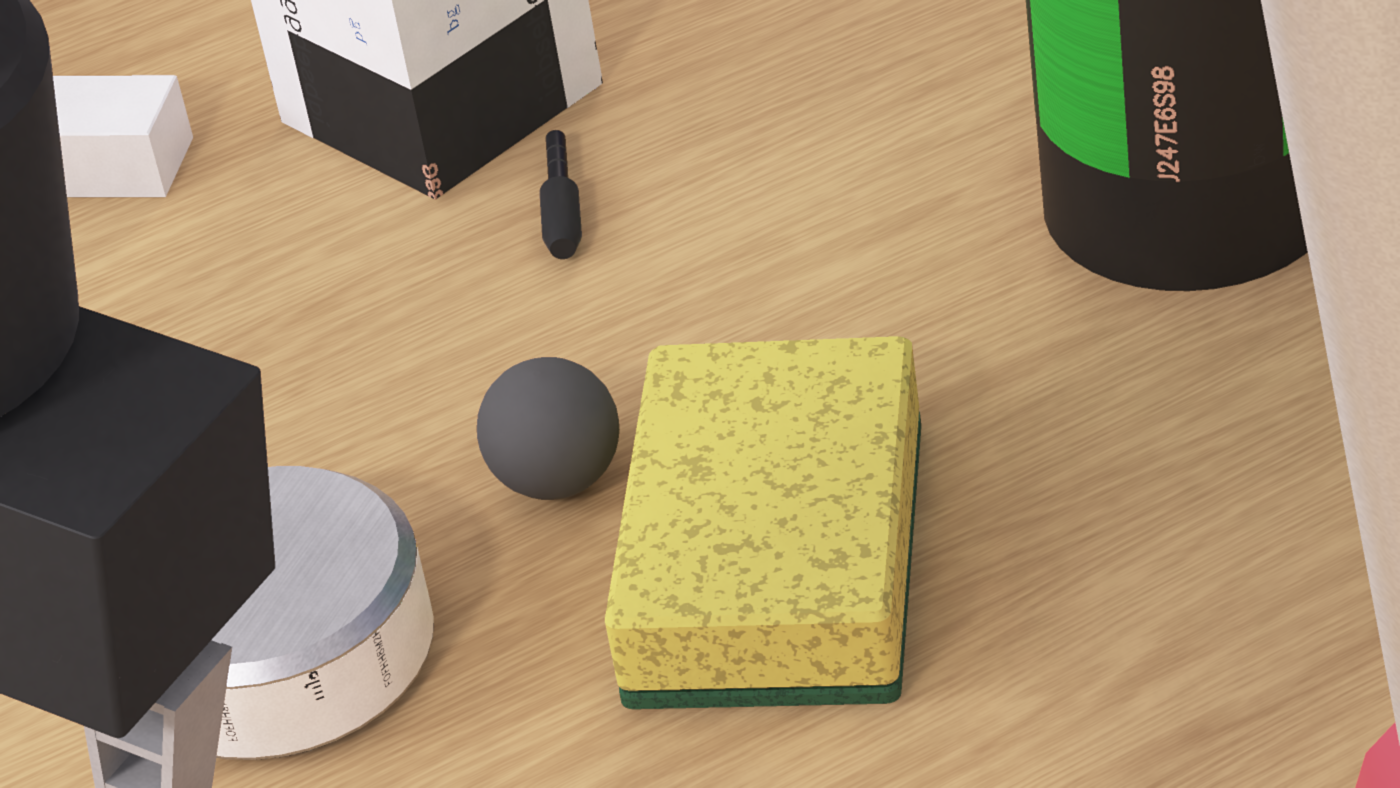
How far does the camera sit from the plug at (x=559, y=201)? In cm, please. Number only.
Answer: 109.4
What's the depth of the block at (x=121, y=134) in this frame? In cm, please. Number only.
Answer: 112.9
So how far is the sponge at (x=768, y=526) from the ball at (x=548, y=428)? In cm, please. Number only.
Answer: 7.7
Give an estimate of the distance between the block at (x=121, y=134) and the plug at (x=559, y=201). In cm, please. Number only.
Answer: 14.5
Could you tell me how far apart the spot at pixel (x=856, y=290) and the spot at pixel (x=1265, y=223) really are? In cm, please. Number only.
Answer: 12.2
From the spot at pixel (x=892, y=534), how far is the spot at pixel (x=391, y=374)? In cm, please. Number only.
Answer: 19.5
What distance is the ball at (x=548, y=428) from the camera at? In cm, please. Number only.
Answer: 98.0
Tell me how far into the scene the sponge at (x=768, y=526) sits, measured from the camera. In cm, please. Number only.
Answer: 93.8
